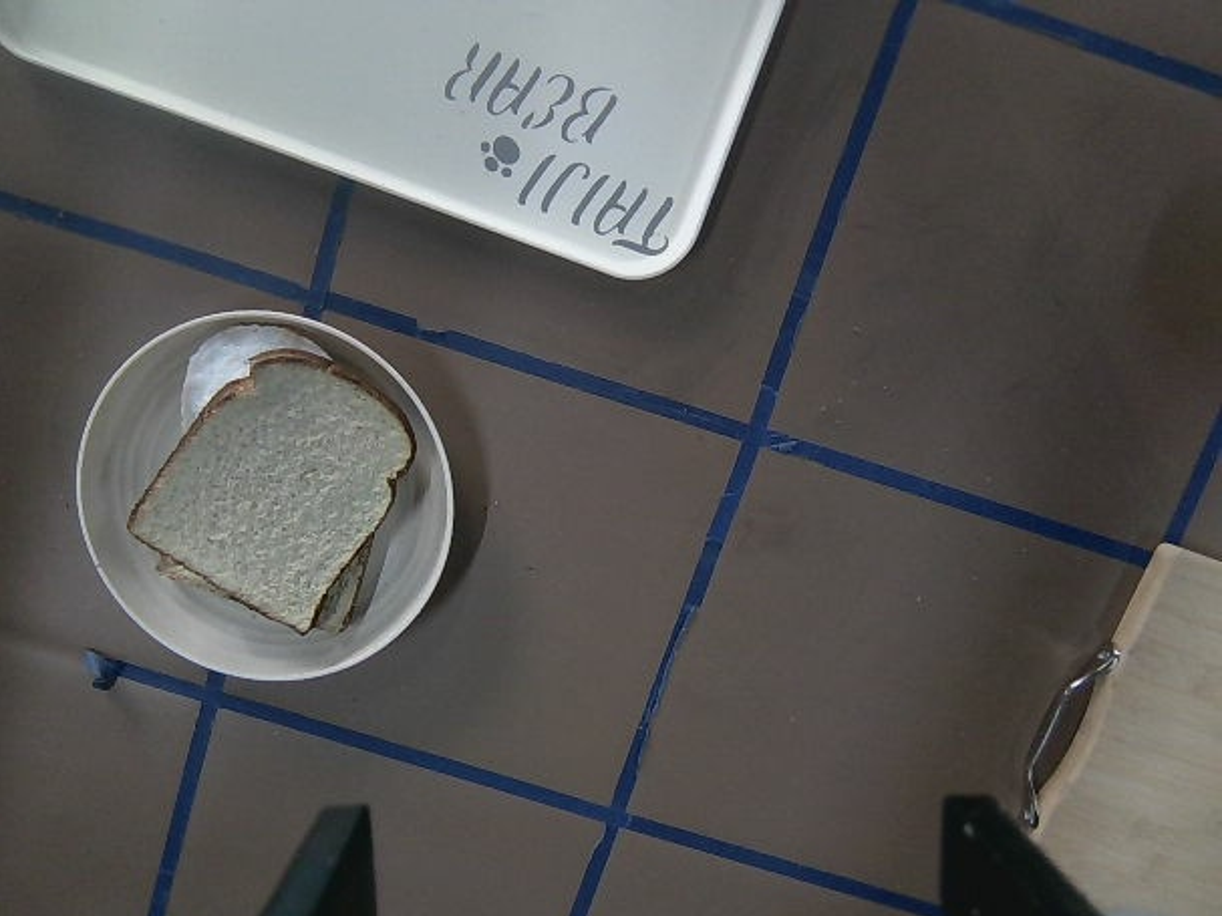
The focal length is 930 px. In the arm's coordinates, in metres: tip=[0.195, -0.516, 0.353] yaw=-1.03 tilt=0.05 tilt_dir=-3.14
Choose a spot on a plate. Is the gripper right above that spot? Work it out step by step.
Plate: pixel (131, 427)
Spot straight below the gripper: (622, 502)
Offset right in the picture ~ -0.263 m
Offset up in the picture ~ 0.045 m
Picture right, in the arm's axes = (cos(yaw), sin(yaw)) = (cos(-1.03), sin(-1.03)) = (0.515, -0.857)
Picture up, in the arm's axes = (-sin(yaw), cos(yaw)) = (0.857, 0.515)
Move = offset right * picture right + offset up * picture up = -0.263 * (0.515, -0.857) + 0.045 * (0.857, 0.515) = (-0.097, 0.249) m
Target = tip + move = (0.195, -0.516) + (-0.097, 0.249) = (0.098, -0.267) m
Distance to move = sqrt((-0.097)**2 + 0.249**2) = 0.267 m
Lined up (within 0.02 m)? 0.267 >= 0.02, so no
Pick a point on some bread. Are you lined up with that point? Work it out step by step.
Bread: pixel (270, 498)
Spot straight below the gripper: (622, 502)
Offset right in the picture ~ -0.180 m
Offset up in the picture ~ 0.010 m
Picture right, in the arm's axes = (cos(yaw), sin(yaw)) = (cos(-1.03), sin(-1.03)) = (0.515, -0.857)
Picture up, in the arm's axes = (-sin(yaw), cos(yaw)) = (0.857, 0.515)
Move = offset right * picture right + offset up * picture up = -0.180 * (0.515, -0.857) + 0.010 * (0.857, 0.515) = (-0.084, 0.159) m
Target = tip + move = (0.195, -0.516) + (-0.084, 0.159) = (0.111, -0.357) m
Distance to move = sqrt((-0.084)**2 + 0.159**2) = 0.180 m
Lined up (within 0.02 m)? 0.180 >= 0.02, so no
